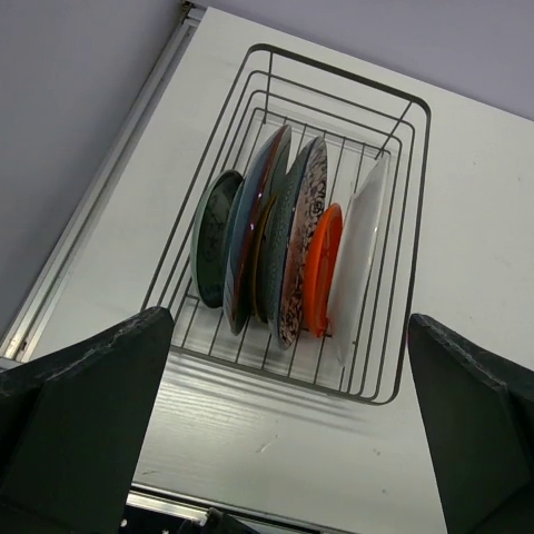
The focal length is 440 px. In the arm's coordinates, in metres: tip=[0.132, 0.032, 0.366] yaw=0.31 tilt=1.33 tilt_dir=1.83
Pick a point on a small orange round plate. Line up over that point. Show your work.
Small orange round plate: at (320, 260)
Spot straight below the gripper: (224, 426)
Gap right in the image ≈ 0.072 m
Gap up in the image ≈ 0.141 m
Image right, in the arm's axes = (cos(yaw), sin(yaw)) = (cos(0.31), sin(0.31)) = (0.952, 0.305)
Image up, in the arm's axes = (-sin(yaw), cos(yaw)) = (-0.305, 0.952)
Move = gap right * image right + gap up * image up = 0.072 * (0.952, 0.305) + 0.141 * (-0.305, 0.952) = (0.026, 0.156) m
New position = tip + move = (0.132, 0.032) + (0.026, 0.156) = (0.158, 0.188) m
Distance to move = sqrt(0.026^2 + 0.156^2) = 0.158 m
Lined up before the move (within 0.02 m)? 0.158 >= 0.02, so no
